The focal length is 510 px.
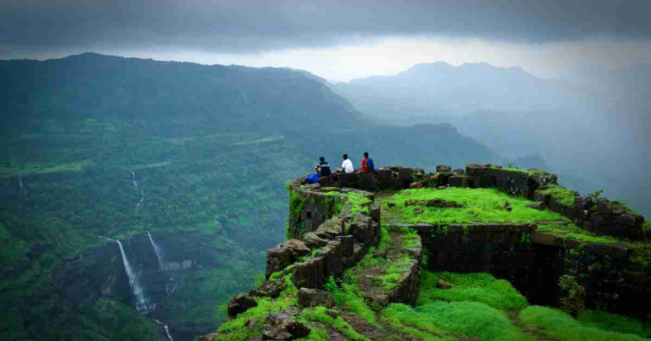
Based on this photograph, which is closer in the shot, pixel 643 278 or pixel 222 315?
pixel 222 315

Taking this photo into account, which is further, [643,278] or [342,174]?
[342,174]

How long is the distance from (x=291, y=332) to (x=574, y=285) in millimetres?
10270

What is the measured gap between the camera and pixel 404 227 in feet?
55.0

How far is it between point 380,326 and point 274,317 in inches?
94.4

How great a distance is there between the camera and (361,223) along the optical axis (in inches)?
545

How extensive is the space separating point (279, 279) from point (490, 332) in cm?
451

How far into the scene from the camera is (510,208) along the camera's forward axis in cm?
1861

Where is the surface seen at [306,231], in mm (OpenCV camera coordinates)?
(-730, 2358, 20047)

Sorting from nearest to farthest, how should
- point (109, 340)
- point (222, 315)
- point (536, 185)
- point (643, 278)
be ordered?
point (222, 315)
point (643, 278)
point (536, 185)
point (109, 340)

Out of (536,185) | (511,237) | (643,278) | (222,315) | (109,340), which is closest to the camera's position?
(222,315)

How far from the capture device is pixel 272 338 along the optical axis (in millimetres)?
6895

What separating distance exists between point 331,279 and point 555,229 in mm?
9050

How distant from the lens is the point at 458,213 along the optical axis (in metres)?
17.8

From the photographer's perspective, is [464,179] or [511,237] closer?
[511,237]

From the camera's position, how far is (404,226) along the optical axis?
16.8 metres

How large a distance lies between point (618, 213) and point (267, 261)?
431 inches

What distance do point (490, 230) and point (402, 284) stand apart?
20.6 ft

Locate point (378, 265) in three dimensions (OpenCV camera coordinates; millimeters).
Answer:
(1321, 2364, 12844)

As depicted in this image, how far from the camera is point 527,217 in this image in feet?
57.5

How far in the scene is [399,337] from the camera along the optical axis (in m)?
8.63

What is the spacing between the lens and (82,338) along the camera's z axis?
77875 mm

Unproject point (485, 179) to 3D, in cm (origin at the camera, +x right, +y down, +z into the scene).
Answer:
(774, 43, 2492)
